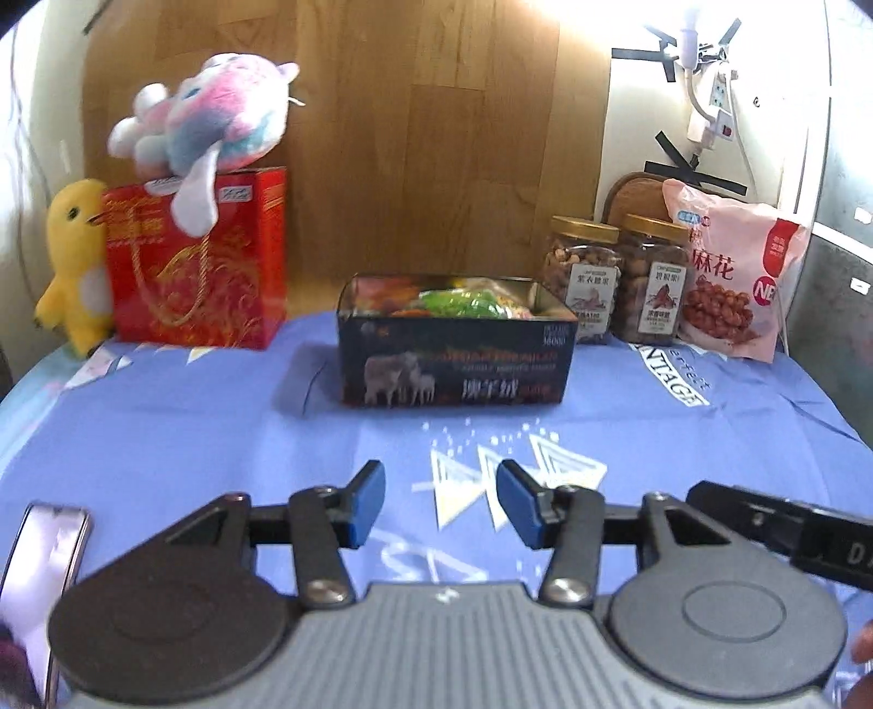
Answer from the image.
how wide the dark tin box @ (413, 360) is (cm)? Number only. 19.9
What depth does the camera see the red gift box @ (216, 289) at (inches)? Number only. 14.9
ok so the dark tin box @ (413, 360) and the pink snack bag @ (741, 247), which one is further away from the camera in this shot pink snack bag
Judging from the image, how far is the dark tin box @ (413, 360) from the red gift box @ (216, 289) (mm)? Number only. 240
